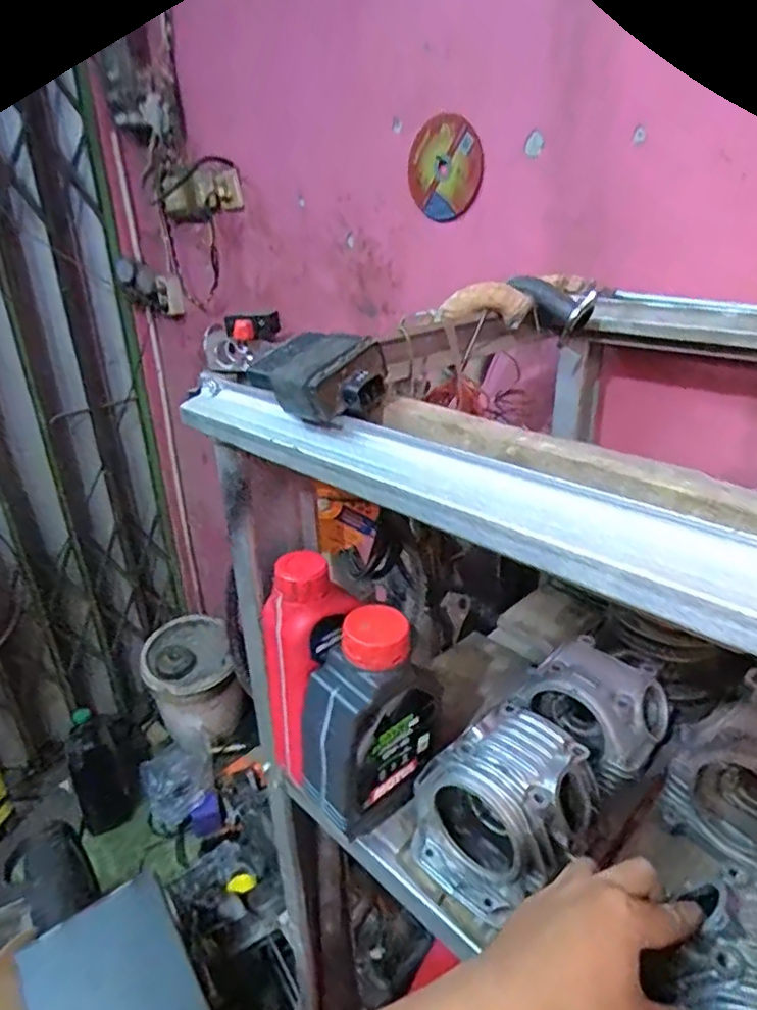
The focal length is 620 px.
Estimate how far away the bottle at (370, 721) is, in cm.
54.1
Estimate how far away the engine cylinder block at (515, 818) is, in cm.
51.7
